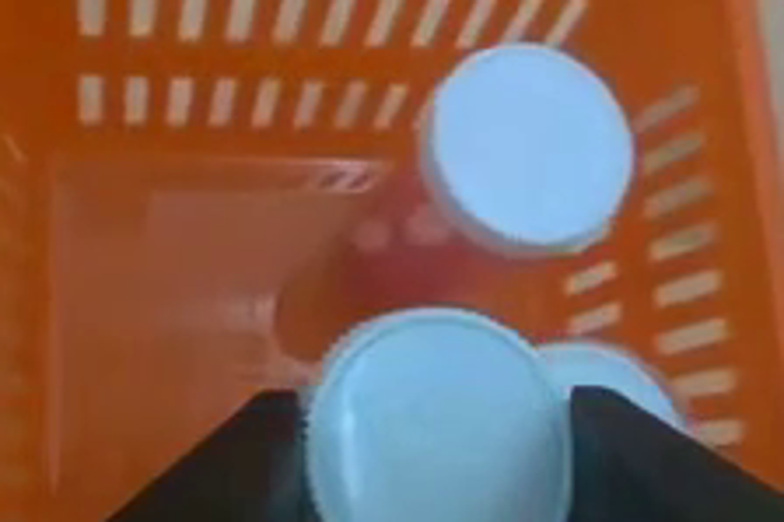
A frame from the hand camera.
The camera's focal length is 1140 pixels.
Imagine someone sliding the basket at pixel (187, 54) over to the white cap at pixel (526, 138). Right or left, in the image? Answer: Right.
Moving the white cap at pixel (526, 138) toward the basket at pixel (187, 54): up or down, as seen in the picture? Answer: Up.
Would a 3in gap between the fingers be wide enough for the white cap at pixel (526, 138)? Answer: Yep.
